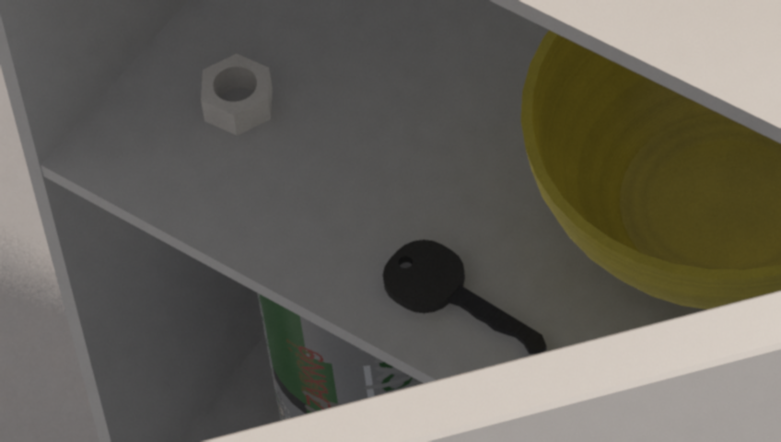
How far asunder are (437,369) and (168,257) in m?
0.172

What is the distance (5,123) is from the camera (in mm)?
1509

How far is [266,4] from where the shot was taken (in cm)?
104.3

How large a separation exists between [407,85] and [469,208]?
0.158ft

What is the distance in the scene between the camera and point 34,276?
4.794 feet

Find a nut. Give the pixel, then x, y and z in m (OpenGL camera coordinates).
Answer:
[230, 79], at (-0.046, 0.041, -1.022)

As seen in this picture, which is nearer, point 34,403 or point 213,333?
point 213,333

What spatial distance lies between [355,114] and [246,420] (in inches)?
7.73

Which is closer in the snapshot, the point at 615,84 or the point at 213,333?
the point at 615,84

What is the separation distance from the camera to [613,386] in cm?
73.4

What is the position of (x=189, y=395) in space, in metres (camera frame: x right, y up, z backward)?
(-0.067, -0.058, -1.172)

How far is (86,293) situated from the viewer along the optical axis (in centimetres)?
107.5

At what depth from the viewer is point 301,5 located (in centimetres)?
104.2

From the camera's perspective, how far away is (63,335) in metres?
1.443

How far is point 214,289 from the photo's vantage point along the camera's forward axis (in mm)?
1152

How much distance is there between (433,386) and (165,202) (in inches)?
10.99

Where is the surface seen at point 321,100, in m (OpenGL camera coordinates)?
(-0.020, 0.035, -1.021)

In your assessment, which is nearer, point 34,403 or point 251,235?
point 251,235
